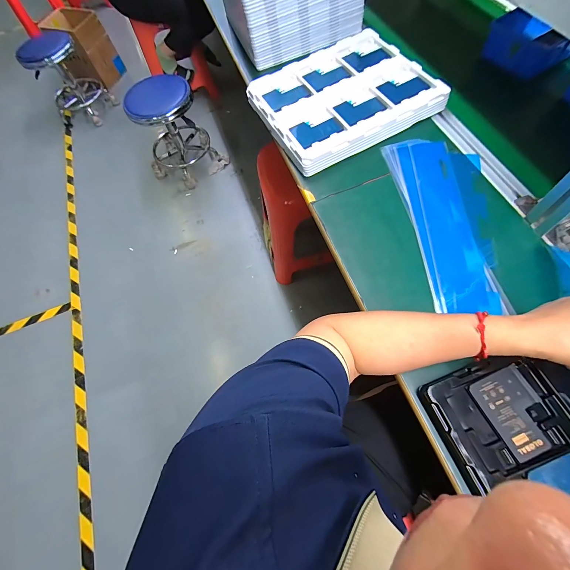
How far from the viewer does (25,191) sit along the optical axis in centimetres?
176.5

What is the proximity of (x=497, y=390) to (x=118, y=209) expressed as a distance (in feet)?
5.654

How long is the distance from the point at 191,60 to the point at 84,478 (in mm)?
2152

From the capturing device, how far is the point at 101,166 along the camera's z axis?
5.311 ft

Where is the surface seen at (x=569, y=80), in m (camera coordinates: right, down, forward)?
(0.569, -0.410, 0.564)

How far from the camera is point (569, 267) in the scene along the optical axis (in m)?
0.407

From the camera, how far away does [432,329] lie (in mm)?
332

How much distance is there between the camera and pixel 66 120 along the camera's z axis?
5.785ft

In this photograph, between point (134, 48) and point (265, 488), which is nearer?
point (265, 488)

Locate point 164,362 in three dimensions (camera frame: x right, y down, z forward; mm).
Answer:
(-526, 339, 1233)

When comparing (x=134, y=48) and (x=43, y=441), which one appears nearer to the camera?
(x=43, y=441)

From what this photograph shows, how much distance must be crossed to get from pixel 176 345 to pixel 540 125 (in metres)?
1.354

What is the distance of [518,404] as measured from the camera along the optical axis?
1.100 ft

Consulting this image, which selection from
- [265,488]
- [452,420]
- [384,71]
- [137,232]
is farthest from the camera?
[137,232]

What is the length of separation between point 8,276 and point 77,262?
2.351ft

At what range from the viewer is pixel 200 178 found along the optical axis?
1.576 meters

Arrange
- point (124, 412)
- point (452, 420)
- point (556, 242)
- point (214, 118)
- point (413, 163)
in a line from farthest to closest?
point (214, 118) > point (124, 412) > point (413, 163) > point (556, 242) > point (452, 420)

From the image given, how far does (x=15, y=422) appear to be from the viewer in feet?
4.706

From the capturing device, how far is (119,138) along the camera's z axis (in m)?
1.705

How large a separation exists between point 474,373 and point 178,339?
115.9 centimetres

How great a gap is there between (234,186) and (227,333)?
78.6 cm

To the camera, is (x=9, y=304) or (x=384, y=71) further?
(x=9, y=304)

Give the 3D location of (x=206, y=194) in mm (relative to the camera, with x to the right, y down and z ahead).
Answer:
(-423, -487, 1527)
